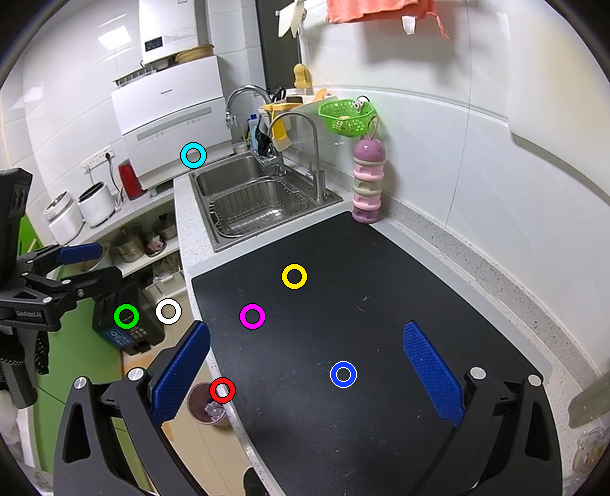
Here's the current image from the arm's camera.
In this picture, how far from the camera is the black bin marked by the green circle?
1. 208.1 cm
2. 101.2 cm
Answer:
2
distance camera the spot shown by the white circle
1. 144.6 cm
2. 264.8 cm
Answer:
1
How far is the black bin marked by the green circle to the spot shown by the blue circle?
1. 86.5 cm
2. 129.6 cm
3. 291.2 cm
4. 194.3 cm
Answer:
2
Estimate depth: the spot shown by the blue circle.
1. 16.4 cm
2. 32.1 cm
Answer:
2
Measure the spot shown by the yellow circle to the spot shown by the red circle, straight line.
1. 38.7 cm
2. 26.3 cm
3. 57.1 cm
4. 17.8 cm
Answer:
2
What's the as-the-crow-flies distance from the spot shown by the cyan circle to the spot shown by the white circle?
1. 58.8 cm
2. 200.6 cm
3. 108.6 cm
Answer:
3
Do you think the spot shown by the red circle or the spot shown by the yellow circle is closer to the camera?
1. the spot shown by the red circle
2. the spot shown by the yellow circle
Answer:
1
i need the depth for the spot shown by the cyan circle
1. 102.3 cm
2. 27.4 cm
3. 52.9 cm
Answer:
1
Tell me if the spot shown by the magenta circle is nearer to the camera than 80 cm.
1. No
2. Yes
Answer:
2
